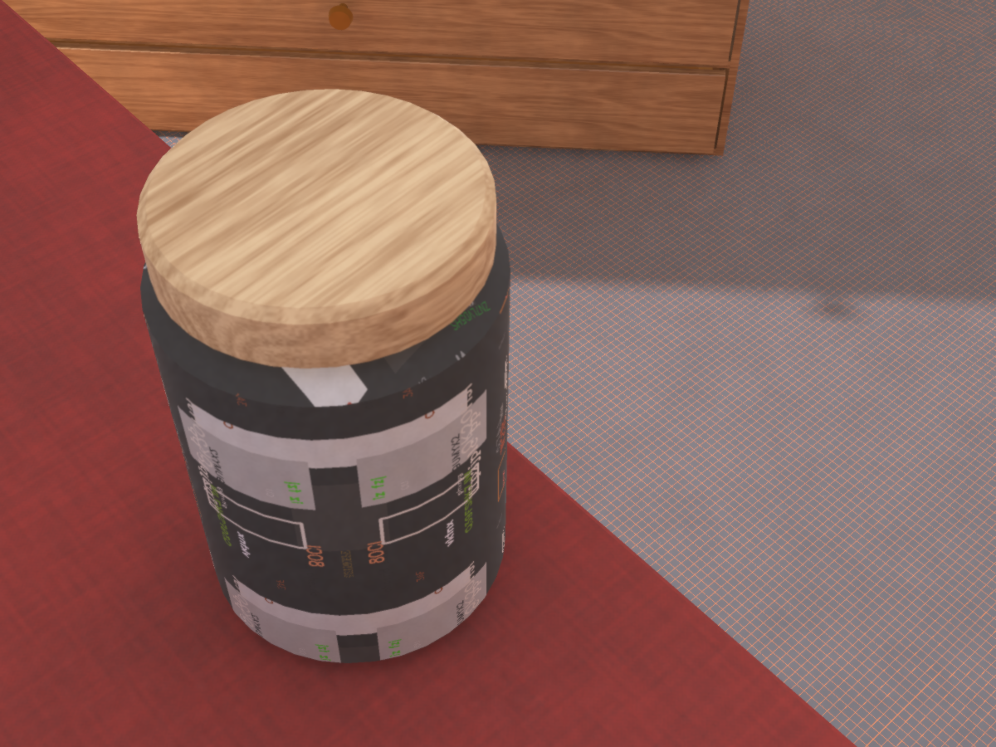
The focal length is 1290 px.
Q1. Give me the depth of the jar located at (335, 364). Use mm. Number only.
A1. 225

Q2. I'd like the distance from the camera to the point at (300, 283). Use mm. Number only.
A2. 221

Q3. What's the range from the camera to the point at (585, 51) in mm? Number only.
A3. 1473

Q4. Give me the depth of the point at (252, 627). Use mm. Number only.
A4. 299

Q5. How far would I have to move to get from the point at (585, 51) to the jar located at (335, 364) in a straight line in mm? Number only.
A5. 1308

